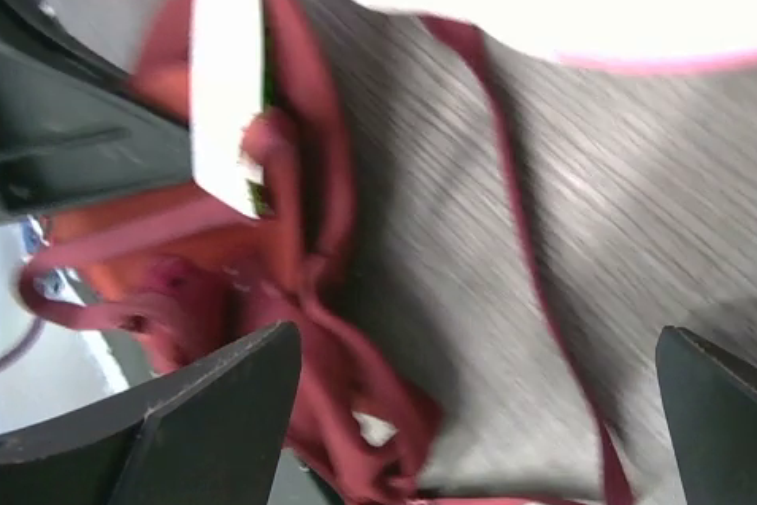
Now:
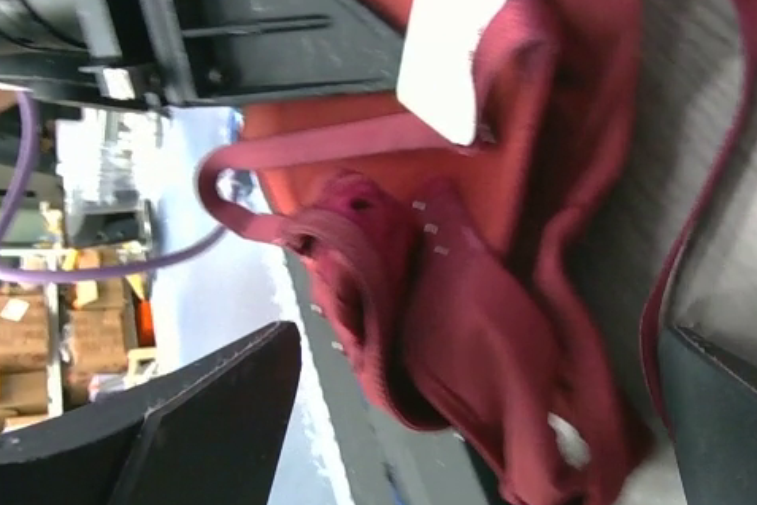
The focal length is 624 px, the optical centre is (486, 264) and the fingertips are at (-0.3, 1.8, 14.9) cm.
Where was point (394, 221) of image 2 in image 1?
[207, 290]
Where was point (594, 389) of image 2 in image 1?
[382, 383]
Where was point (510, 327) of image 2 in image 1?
[308, 352]
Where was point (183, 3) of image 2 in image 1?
out of view
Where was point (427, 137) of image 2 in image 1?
[228, 214]
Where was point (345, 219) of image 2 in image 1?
[167, 297]
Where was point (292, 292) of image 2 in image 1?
[124, 377]
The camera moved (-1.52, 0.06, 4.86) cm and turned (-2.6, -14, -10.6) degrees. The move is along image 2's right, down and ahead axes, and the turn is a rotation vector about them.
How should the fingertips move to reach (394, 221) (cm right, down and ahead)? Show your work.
Match in image 1: (207, 290)
Lens distortion: too large to triangulate
Depth ≈ 16.3 cm
Right of the camera = (x − centre x) × depth ÷ focal length = (394 − 486) × 16.3 ÷ 624 = -2.4 cm
Down from the camera = (y − centre y) × depth ÷ focal length = (221 − 264) × 16.3 ÷ 624 = -1.1 cm
Offset = (right, down, depth) − fingertips = (-2.4, -1.1, 16.3) − (-0.3, 1.8, 14.9) = (-2.1, -2.9, 1.4) cm
Would the fingertips close on that exact spot? no
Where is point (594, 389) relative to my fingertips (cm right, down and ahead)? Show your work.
Match in image 1: (382, 383)
Lens distortion: small
Without the rotation = (382, 383) rotated by (2.6, 14, 10.6) degrees = (518, 346)
Parallax in x = 518 − 594 = -76 px
Pixels from centre = 518 − 486 = 32 px
Depth = (focal length × move right − pixels from centre × move ahead) ÷ parallax = (624 × (-1.52) − 32 × 4.86) ÷ (-76) = (-948.48 − 155.52) ÷ (-76) = -1104 ÷ (-76) = 14.5 cm
Right of the camera = (x − centre x) × depth ÷ focal length = (594 − 486) × 14.5 ÷ 624 = 2.5 cm
Down from the camera = (y − centre y) × depth ÷ focal length = (389 − 264) × 14.5 ÷ 624 = 2.9 cm
Offset = (right, down, depth) − fingertips = (2.5, 2.9, 14.5) − (-0.3, 1.8, 14.9) = (2.8, 1.1, -0.4) cm
Would the fingertips close on that exact spot? maybe
